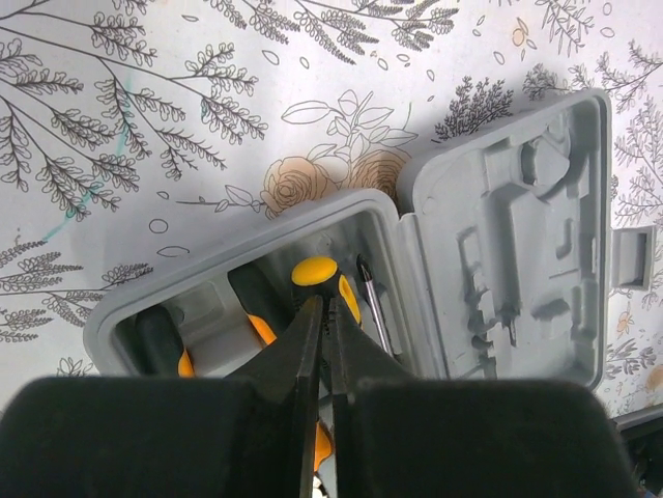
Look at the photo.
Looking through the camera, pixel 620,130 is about 0.241 metres away.
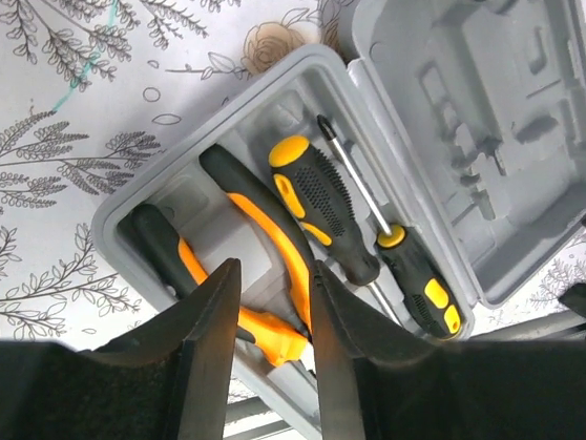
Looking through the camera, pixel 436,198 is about 0.209 metres away.
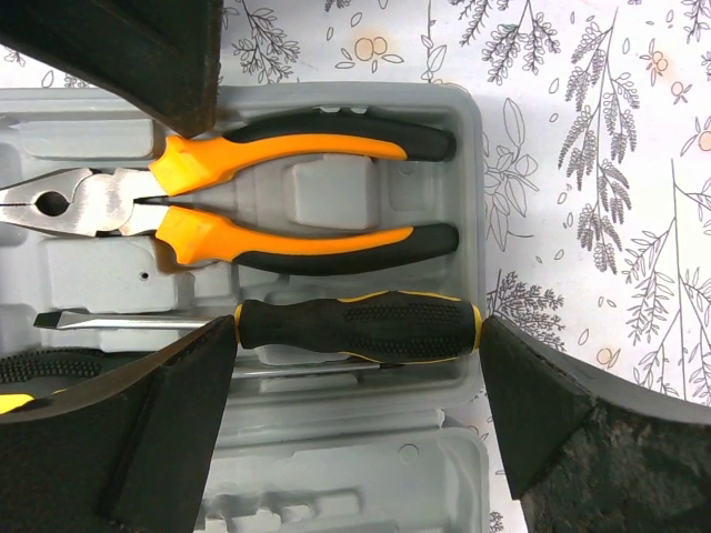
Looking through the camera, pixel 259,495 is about 0.180 metres away.
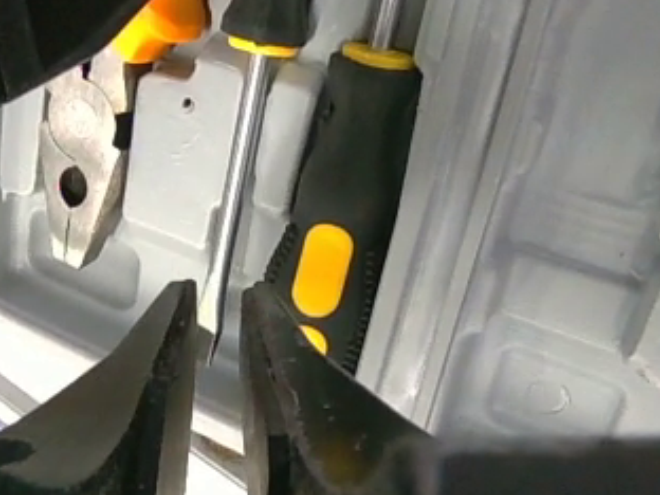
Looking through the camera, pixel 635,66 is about 0.161 metres away.
